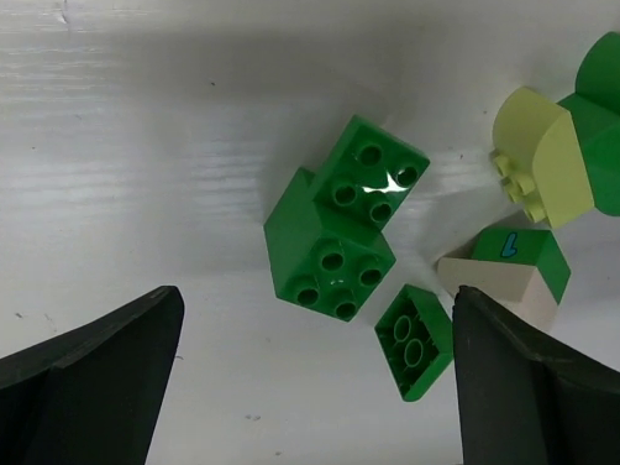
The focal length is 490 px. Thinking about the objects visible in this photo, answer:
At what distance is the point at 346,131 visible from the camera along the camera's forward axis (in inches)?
6.57

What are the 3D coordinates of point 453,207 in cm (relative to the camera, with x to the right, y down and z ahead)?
(6.5, -1.1, 21.8)

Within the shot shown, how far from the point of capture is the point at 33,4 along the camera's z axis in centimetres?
15.0

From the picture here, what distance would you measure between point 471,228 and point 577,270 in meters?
0.076

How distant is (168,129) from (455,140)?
0.114 meters

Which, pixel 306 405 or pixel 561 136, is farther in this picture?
pixel 306 405

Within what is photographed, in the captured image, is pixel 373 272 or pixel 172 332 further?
pixel 373 272

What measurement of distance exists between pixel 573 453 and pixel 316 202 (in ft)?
0.390

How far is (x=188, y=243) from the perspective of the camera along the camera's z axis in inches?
8.05

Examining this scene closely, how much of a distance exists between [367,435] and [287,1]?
0.250m

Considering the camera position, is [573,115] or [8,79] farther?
[573,115]

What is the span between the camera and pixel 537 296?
0.200 m

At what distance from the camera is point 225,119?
0.589 feet

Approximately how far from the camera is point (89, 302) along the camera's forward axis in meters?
0.211

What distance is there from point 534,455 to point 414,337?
0.144 meters

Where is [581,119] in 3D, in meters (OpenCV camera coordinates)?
(0.105, -0.044, 0.185)

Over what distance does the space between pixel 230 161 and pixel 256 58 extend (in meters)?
0.040

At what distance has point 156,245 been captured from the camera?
0.202 metres

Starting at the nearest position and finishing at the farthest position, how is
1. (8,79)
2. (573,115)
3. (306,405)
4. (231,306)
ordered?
1. (8,79)
2. (573,115)
3. (231,306)
4. (306,405)

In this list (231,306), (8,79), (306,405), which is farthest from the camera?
(306,405)

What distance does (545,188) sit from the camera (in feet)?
0.602

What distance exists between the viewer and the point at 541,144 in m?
0.173

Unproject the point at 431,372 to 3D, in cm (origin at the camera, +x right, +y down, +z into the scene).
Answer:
(5.3, 6.1, 20.9)
